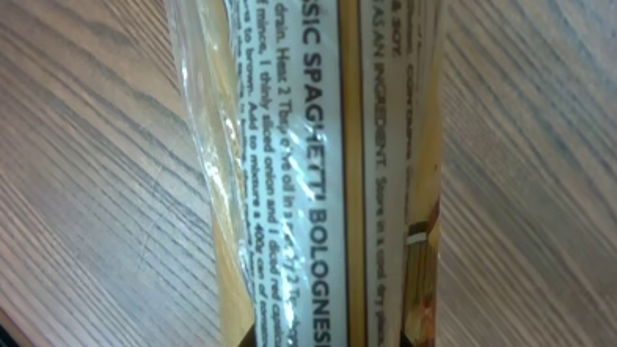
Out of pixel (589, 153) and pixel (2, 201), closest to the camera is pixel (589, 153).
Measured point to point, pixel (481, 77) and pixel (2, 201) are 0.287 m apart.
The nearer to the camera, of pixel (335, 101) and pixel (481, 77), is pixel (335, 101).
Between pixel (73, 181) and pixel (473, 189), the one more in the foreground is pixel (473, 189).
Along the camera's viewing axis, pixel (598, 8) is 0.200 m out.
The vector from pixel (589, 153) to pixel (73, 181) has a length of 0.271 m.
